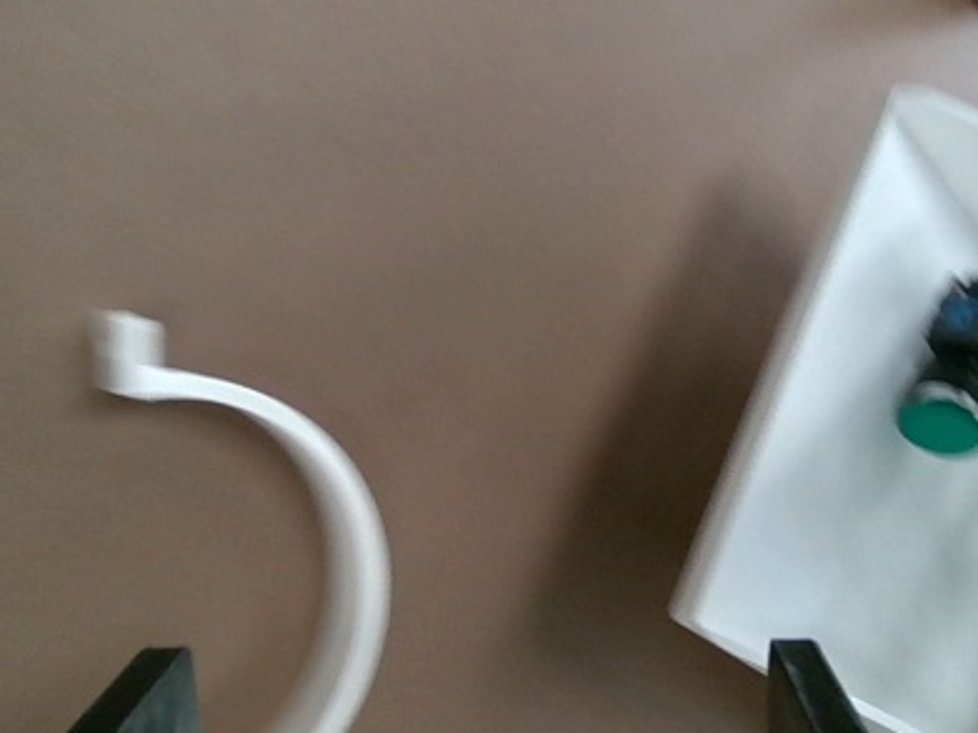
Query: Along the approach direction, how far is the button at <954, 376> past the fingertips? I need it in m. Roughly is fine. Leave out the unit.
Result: 0.27
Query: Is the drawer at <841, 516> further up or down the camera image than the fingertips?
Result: up
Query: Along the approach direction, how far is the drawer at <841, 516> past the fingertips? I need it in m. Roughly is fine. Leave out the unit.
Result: 0.24
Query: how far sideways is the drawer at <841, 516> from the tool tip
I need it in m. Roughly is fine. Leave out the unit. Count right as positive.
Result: +0.13
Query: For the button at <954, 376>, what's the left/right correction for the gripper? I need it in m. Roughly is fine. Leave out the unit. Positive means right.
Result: +0.19
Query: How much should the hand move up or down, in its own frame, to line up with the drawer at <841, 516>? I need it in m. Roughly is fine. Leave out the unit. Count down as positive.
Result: +0.05
